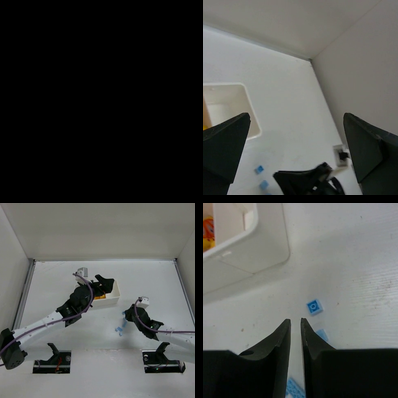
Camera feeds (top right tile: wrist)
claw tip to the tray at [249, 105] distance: 266 millimetres.
